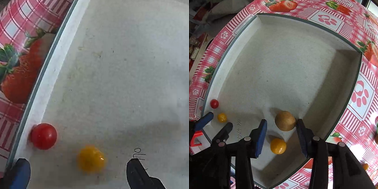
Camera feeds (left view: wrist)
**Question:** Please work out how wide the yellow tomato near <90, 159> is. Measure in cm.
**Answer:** 2.1

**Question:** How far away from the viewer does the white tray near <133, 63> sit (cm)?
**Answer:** 15.2

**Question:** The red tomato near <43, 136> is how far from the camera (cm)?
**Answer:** 12.7

